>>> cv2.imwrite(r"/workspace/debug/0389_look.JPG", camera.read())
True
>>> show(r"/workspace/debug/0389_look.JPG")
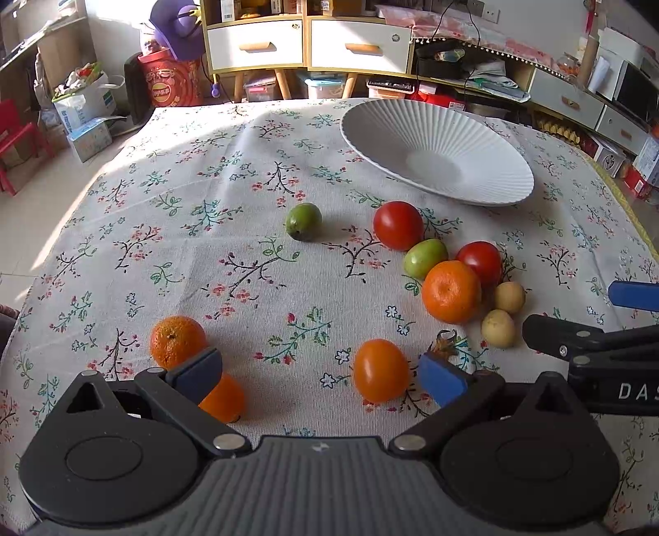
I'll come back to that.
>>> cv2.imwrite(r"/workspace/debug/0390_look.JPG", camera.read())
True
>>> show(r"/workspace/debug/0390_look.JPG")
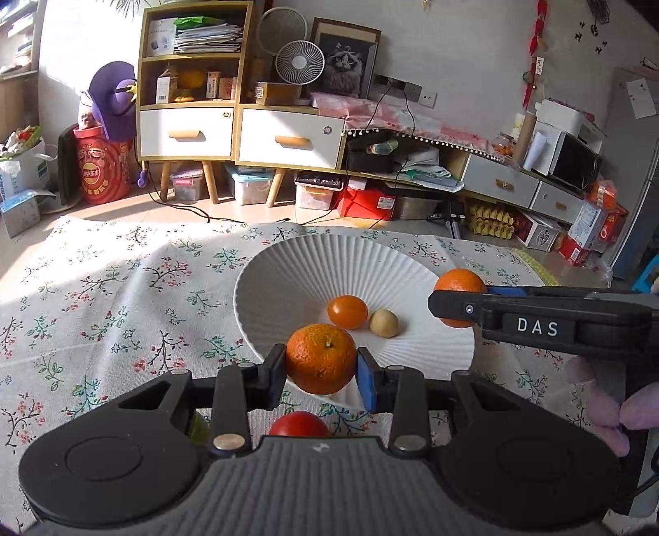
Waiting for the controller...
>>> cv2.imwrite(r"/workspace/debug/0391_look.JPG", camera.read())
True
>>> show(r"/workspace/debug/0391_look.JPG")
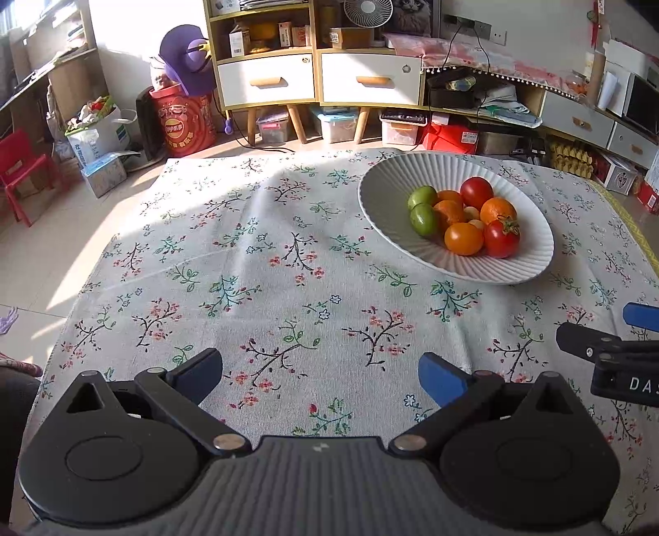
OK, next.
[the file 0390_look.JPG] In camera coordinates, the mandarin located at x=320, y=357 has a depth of 13.1 cm.
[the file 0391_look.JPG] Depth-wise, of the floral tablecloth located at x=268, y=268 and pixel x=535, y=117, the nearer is the floral tablecloth located at x=268, y=268.
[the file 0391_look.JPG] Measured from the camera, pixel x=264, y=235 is 30.2 cm away.
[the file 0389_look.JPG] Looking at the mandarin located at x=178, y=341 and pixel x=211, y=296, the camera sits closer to the mandarin located at x=178, y=341.
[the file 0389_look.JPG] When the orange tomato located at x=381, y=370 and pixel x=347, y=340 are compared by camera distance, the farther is pixel x=347, y=340.
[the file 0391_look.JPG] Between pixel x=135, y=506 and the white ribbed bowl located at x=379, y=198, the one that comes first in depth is pixel x=135, y=506.
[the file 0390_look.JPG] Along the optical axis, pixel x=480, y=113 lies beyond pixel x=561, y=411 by 96.4 cm.
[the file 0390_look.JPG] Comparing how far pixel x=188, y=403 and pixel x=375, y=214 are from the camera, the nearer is pixel x=188, y=403.
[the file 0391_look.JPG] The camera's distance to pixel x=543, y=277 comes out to 25.2 cm.
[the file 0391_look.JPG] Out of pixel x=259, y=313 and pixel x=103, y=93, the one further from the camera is pixel x=103, y=93.
